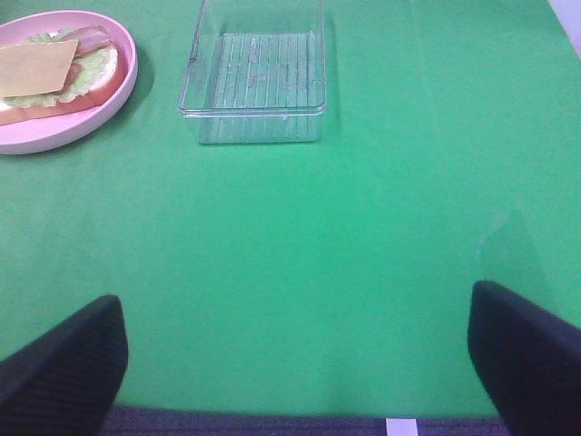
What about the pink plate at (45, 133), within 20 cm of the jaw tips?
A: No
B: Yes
A

